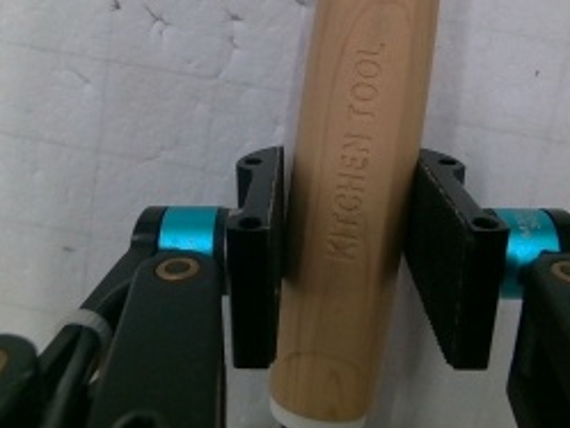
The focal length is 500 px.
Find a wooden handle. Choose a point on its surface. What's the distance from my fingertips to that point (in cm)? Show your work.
Where the fingertips would meet: pixel (342, 193), depth ≈ 11.2 cm
Wooden handle: pixel (374, 37), depth ≈ 7.9 cm
Forward = object depth − fingertip depth = 7.9 − 11.2 = -3.3 cm
Right of the fingertips ≈ 0.2 cm
Down from the fingertips ≈ -2.7 cm
Total distance = √(forward² + right² + down²) = √((-3.3)² + 0.2² + (-2.7)²) = 4.3 cm
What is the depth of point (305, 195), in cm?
8.3
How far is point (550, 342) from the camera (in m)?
0.059
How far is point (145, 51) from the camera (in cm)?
10.5
